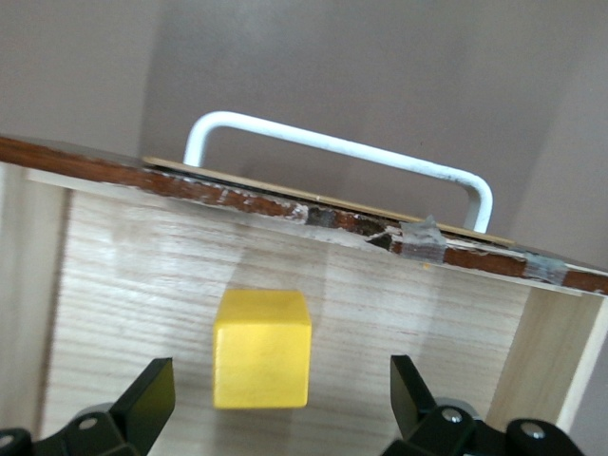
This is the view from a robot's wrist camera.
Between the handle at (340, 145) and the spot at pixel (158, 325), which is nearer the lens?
The handle at (340, 145) is closest.

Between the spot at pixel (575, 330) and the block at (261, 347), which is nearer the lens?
The block at (261, 347) is closest.

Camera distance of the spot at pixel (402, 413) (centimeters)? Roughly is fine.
It's roughly 13 cm from the lens.

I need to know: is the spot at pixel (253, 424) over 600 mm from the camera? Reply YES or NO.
NO

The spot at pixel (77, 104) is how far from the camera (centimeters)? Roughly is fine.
Somewhere near 29 cm.

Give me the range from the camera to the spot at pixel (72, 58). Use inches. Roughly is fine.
Somewhere near 11 in.

